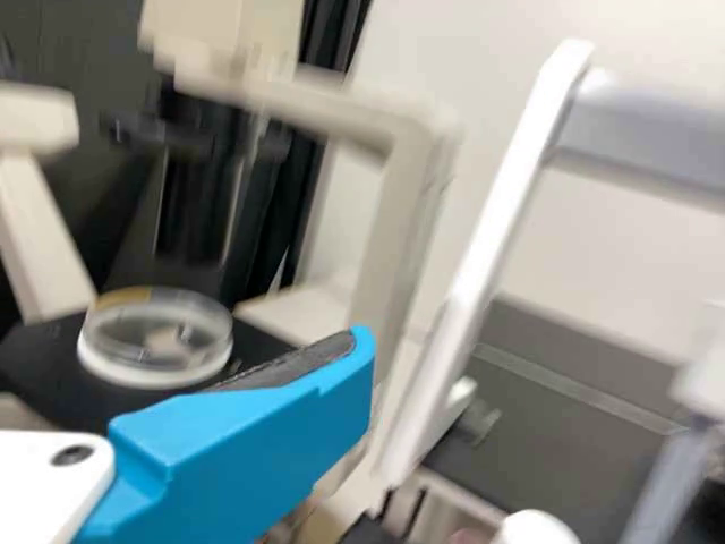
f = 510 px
- depth of the point at (654,338)
- 826 mm.
- Quick one: depth of the petri dish at (154,338)?
- 322 mm.
- I'd like to know which is nearer the camera: the point at (562,287) or the point at (343,100).
- The point at (343,100).
- The point at (64,110) — depth?
- 452 mm.
